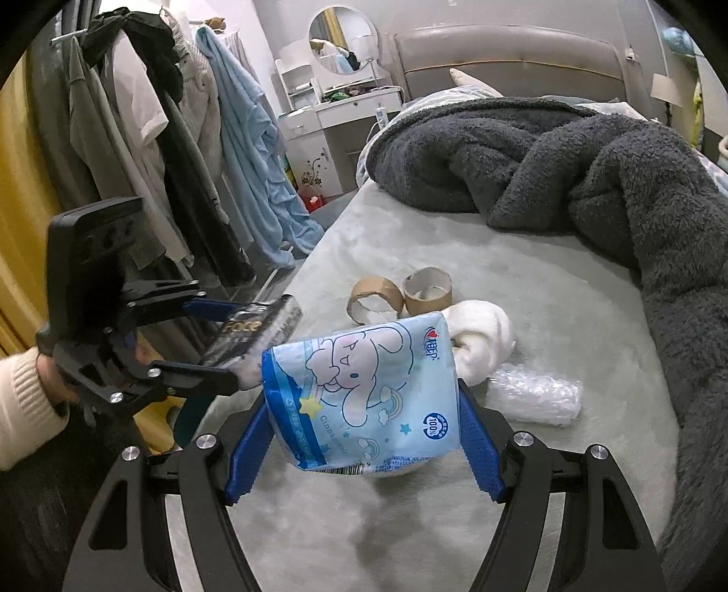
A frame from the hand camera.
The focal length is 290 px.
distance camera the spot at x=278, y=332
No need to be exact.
165 mm

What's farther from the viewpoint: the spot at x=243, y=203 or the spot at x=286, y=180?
the spot at x=286, y=180

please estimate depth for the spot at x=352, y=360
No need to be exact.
100 mm

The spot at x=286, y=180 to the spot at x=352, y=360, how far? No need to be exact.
1377 mm

